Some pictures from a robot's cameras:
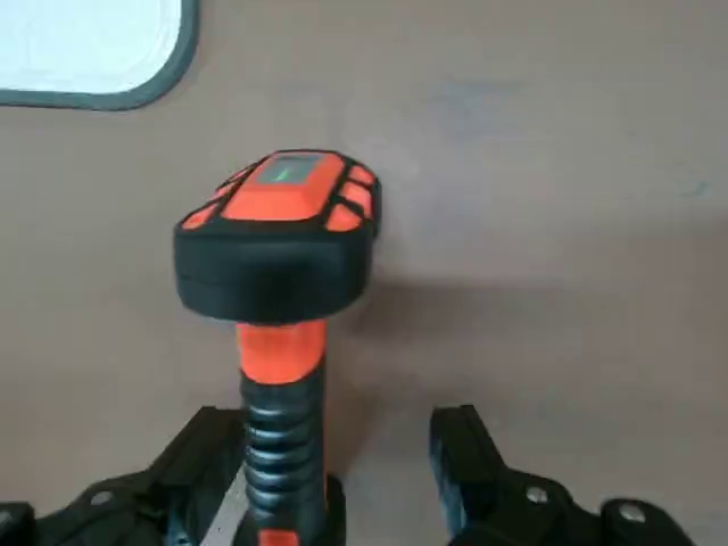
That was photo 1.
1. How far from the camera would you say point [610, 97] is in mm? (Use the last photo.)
217 mm
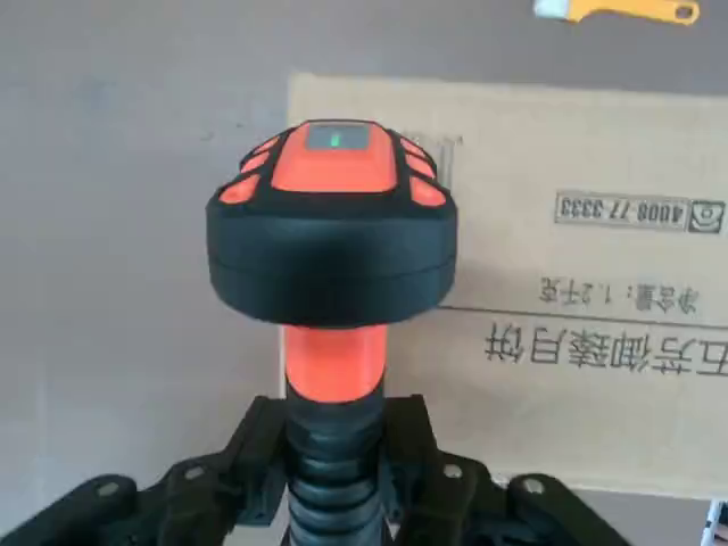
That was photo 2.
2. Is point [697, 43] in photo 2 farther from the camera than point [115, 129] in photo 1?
Yep
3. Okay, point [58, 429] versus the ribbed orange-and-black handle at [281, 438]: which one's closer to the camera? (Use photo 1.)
The ribbed orange-and-black handle at [281, 438]
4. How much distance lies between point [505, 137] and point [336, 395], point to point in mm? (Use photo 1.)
160 mm
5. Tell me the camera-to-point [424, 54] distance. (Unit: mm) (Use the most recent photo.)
417 mm
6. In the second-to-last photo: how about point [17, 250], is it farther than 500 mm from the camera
Nope
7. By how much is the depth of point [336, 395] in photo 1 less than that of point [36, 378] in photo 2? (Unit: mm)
258 mm
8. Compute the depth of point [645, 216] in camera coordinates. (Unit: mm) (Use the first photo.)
221 mm
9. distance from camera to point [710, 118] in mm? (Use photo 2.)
195 mm
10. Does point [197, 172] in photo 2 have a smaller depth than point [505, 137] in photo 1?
Nope
